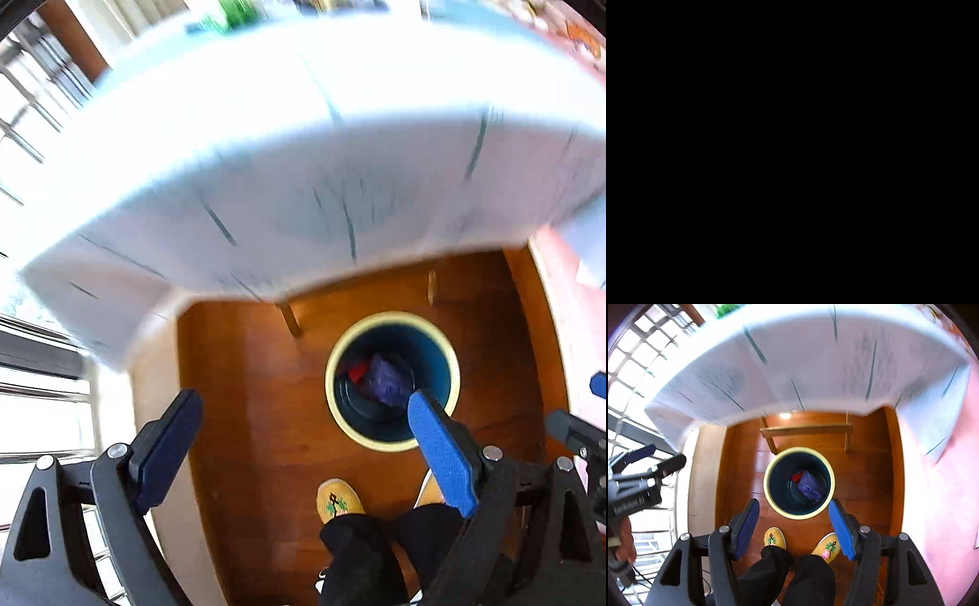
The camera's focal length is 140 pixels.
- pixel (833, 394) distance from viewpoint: 0.191 metres
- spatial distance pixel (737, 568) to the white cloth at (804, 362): 1.060 metres
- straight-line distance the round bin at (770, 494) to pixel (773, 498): 0.017 metres
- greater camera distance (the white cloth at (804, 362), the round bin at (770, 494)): The round bin
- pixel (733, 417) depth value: 0.265 metres
